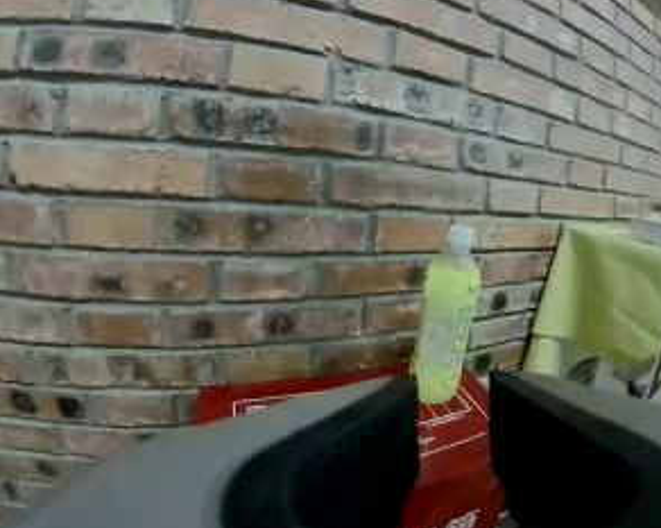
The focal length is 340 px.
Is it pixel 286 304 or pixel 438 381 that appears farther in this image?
pixel 286 304

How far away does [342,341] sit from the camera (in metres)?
0.470

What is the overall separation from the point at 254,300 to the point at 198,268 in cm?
7.4

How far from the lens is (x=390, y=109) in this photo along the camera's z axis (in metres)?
0.393

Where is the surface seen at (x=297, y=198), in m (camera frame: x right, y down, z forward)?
(-0.039, -0.075, 0.401)

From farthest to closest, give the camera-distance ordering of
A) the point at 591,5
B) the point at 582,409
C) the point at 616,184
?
1. the point at 616,184
2. the point at 591,5
3. the point at 582,409

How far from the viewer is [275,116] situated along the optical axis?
37.1 cm

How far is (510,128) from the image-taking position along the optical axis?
43.6 centimetres

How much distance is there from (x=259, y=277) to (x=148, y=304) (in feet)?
0.431

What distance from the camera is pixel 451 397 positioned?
0.408 metres

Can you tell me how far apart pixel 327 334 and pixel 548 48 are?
1.849 ft

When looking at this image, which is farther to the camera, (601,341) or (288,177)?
(601,341)

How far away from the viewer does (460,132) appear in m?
0.422

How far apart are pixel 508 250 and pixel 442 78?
11.39 inches

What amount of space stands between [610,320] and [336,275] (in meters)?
0.423

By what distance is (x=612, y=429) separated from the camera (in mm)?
58

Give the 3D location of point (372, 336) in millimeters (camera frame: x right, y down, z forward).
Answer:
(55, 101, 479)

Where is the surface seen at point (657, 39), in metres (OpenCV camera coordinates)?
(0.730, -0.519, 0.447)

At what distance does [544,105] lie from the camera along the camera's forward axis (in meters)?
0.436

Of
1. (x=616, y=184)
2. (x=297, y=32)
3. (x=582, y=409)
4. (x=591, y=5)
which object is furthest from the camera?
(x=616, y=184)

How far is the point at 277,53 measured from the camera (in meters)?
0.350

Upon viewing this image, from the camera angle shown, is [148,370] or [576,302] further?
[576,302]

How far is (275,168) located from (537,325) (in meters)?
0.498
